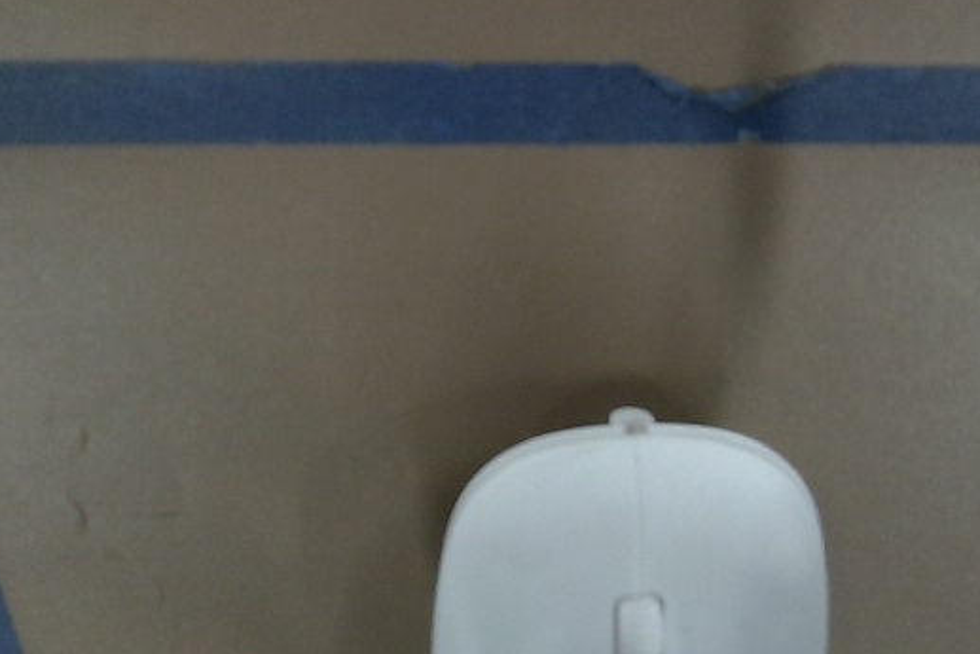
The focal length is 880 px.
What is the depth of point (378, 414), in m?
0.129
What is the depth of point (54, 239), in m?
0.114
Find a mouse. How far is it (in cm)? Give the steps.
Position in the image: (632, 611)
Opposite edges: (433, 630), (825, 630)
Apparent span = 825 - 433 = 392 px
Real span ≈ 5.6 cm
Depth = focal length * real span / apparent span = 880 * 5.6 / 392 = 12.6 cm
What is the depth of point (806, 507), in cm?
12.2
